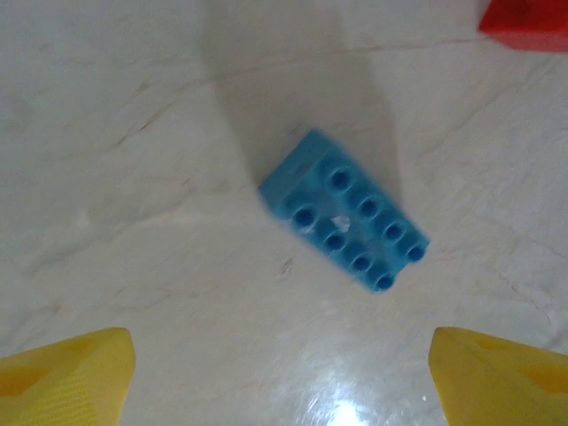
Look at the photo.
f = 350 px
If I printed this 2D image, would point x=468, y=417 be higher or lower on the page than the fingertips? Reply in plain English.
Point x=468, y=417 is lower in the 2D image.
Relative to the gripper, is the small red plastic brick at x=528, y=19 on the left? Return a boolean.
false
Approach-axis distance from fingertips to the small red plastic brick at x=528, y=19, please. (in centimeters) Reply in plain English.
The fingertips would draw even with the small red plastic brick at x=528, y=19 after a forward move of 6 cm.
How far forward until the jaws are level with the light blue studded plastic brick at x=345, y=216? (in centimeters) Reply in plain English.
Counting only the direction the gripper points, the light blue studded plastic brick at x=345, y=216 is ahead of the jaw tips by 4 cm.
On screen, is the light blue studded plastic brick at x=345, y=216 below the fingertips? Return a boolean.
False.
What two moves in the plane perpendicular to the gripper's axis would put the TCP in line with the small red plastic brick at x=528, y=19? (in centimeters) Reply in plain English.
To line the gripper up with the small red plastic brick at x=528, y=19 in its own frame, it should move 8 cm to the right and 8 cm up.
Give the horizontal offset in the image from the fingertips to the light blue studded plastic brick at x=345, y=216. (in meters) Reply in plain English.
In the left-right direction, the light blue studded plastic brick at x=345, y=216 is displaced from the claw by 0.02 m to the right.
